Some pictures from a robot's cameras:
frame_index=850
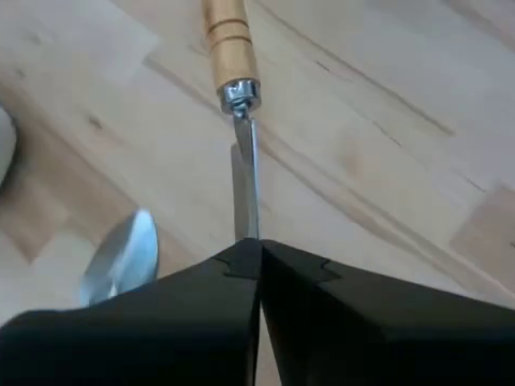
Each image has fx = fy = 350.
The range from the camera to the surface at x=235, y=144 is twenty-one centimetres.
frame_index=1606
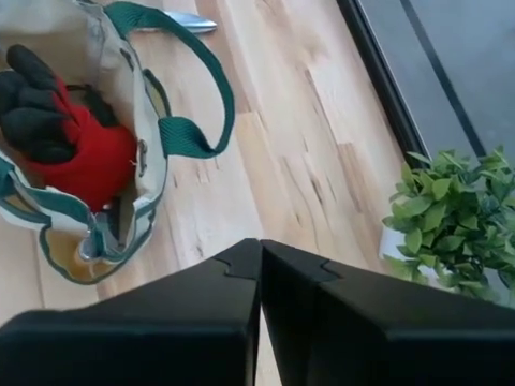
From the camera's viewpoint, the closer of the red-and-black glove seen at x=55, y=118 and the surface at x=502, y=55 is the red-and-black glove seen at x=55, y=118.
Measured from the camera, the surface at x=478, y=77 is two hundred fourteen centimetres away.
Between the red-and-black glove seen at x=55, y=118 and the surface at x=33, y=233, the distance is thirteen centimetres.
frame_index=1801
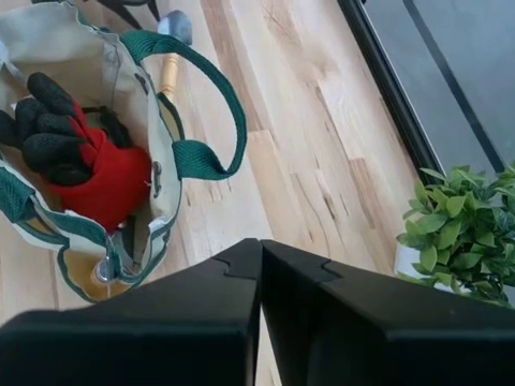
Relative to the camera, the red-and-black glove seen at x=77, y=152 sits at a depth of twenty-four centimetres.
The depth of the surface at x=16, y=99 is twenty-five centimetres.
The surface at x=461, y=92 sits two hundred two centimetres from the camera.
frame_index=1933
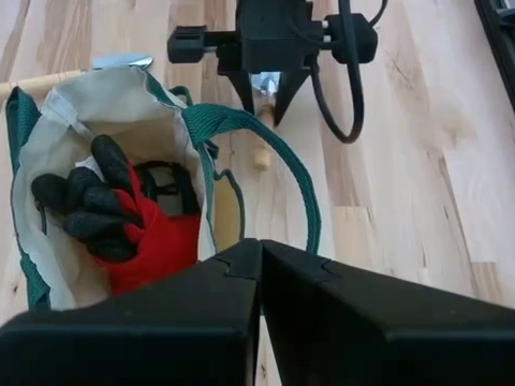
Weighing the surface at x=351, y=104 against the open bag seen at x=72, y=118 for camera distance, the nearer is the open bag seen at x=72, y=118.
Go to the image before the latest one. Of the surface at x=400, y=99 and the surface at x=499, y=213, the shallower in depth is the surface at x=499, y=213.
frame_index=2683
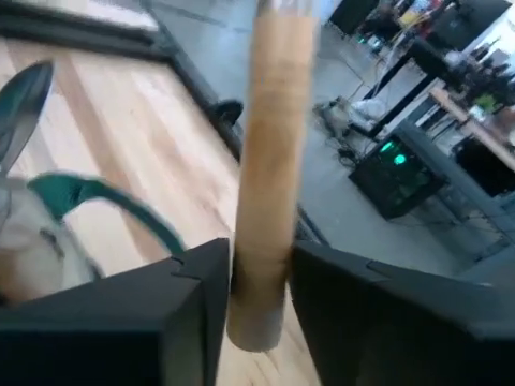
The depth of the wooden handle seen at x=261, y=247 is nine centimetres.
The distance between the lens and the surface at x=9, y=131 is eighteen centimetres.
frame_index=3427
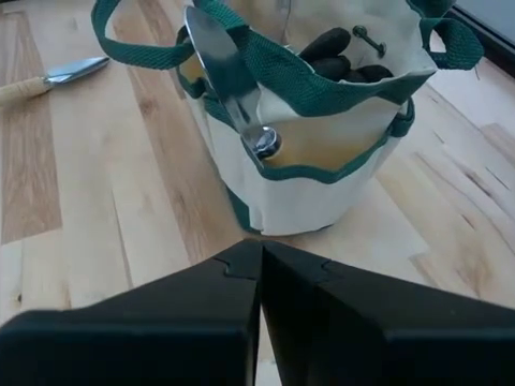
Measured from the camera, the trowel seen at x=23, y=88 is thirty-four centimetres away.
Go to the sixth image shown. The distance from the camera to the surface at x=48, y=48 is forty centimetres.
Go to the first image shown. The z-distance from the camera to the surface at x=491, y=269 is nineteen centimetres.
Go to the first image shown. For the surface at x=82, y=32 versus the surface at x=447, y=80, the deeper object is the surface at x=82, y=32.
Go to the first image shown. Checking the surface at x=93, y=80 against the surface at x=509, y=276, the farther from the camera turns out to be the surface at x=93, y=80.
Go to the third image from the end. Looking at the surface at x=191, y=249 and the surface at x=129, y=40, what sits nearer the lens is the surface at x=191, y=249.
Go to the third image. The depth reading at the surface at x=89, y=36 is twenty-six centimetres.
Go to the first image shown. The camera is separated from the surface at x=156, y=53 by twenty-three centimetres.
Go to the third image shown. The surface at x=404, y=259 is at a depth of forty centimetres.
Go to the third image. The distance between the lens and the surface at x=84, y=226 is twenty centimetres.
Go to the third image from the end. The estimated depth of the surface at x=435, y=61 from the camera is forty-five centimetres.
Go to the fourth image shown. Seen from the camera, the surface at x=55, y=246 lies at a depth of twenty-one centimetres.
